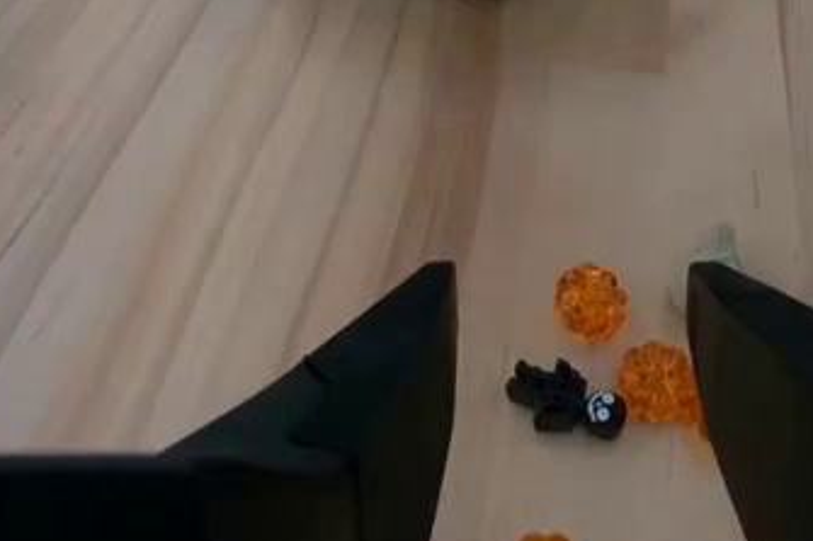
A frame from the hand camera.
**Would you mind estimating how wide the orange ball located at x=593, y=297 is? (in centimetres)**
About 2 cm.

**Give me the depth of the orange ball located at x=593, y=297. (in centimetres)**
I'd say 25 cm.

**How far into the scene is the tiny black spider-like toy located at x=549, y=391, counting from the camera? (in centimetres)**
Maybe 22 cm.

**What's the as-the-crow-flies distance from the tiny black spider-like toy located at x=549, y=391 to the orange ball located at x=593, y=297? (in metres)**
Close to 0.03 m.

